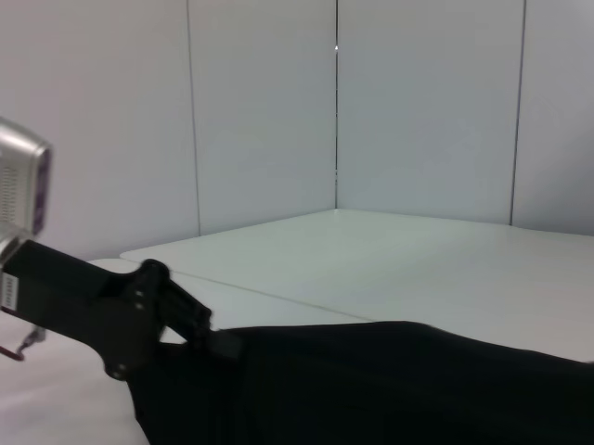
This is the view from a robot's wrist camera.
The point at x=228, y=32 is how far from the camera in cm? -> around 102.3 cm
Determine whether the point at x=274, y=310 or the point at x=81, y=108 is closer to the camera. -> the point at x=274, y=310
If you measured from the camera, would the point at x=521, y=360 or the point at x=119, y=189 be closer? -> the point at x=521, y=360
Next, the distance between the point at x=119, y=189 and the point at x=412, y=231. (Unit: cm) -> around 51.1 cm
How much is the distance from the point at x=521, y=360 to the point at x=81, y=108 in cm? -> around 70.2 cm
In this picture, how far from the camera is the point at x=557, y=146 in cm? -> around 97.7 cm
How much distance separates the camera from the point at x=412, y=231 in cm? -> around 102.2 cm
